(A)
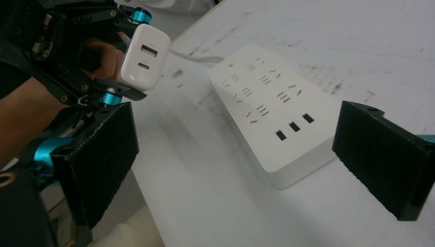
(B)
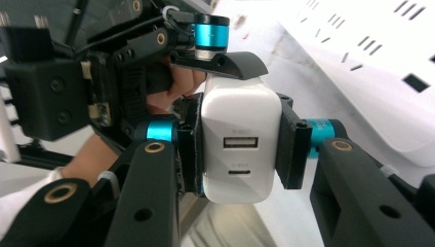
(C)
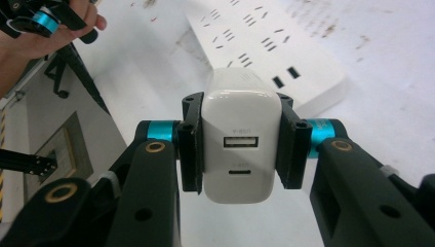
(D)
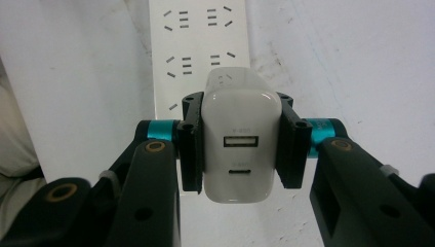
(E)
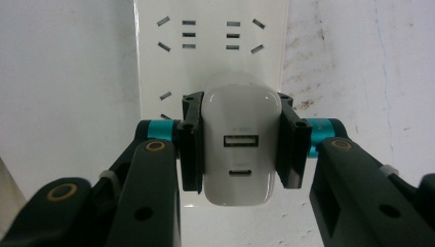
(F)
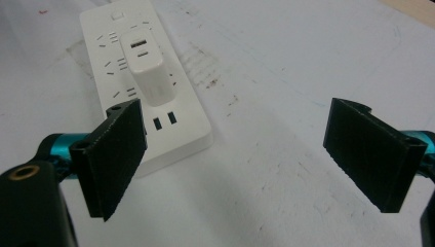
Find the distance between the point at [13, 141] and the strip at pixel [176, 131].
About 178 mm
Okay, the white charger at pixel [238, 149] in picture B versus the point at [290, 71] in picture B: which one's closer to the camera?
The white charger at pixel [238, 149] in picture B
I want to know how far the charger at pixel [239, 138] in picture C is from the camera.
About 94 mm
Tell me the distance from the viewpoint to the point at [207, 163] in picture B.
About 99 mm
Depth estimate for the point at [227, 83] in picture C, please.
About 99 mm
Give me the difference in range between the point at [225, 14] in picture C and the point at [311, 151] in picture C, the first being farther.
About 161 mm
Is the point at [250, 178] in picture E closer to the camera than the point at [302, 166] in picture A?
Yes
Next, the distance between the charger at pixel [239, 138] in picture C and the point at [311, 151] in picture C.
About 28 mm
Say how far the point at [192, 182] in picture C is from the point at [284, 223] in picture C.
About 116 mm
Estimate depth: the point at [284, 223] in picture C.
About 170 mm
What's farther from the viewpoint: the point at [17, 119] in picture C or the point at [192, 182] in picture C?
The point at [17, 119] in picture C
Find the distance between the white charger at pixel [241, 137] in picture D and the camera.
About 93 mm
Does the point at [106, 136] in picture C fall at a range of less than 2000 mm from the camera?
Yes
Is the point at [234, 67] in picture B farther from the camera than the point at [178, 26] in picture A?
No
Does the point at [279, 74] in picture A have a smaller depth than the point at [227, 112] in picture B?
No
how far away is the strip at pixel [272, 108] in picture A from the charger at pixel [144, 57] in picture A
About 130 mm
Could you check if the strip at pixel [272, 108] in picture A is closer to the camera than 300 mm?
Yes
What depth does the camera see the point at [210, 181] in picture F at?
About 207 mm
